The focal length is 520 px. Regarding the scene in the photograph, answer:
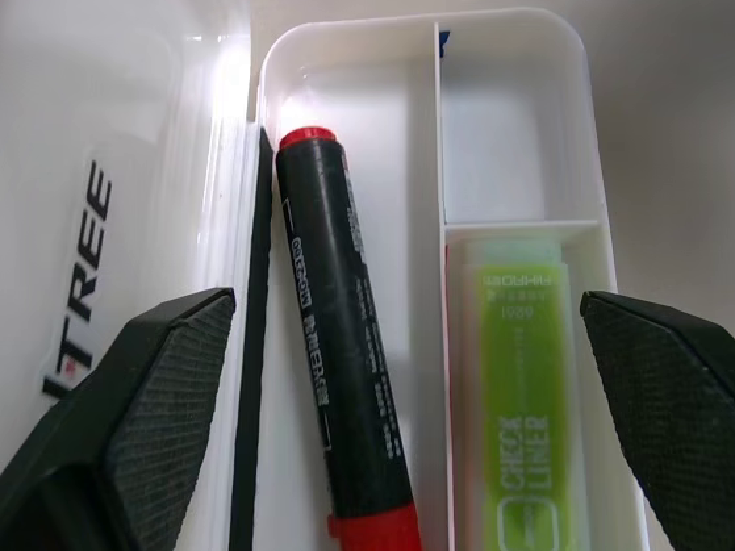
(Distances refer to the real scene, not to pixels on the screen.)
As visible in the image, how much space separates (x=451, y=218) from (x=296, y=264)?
4.4 cm

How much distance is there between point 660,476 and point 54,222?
3.88 inches

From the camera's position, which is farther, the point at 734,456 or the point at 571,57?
the point at 571,57

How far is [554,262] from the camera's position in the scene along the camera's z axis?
124 mm

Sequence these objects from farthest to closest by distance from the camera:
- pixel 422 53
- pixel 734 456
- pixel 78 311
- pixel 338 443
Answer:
pixel 422 53, pixel 338 443, pixel 78 311, pixel 734 456

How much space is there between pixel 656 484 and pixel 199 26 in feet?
0.461

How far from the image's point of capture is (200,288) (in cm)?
12.1

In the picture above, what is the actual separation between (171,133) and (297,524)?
0.095 meters

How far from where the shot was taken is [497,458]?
0.364ft

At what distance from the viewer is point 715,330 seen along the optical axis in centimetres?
7.2

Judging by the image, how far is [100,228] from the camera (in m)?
0.090

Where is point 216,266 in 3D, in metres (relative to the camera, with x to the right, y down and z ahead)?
(-0.036, -0.002, 0.125)

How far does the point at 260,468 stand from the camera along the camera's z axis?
0.414 feet

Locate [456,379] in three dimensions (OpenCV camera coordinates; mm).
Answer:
(21, 25, 123)

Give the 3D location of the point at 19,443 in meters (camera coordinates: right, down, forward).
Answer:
(-0.045, 0.022, 0.067)

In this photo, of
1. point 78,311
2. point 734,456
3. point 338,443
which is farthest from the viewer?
point 338,443

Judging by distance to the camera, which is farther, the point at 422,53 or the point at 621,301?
the point at 422,53

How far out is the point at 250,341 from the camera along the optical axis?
0.126m

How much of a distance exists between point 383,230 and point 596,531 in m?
0.089

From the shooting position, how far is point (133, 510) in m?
0.061

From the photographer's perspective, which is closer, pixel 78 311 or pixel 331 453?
pixel 78 311

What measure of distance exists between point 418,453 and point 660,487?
59 mm

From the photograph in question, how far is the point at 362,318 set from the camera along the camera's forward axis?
0.406ft
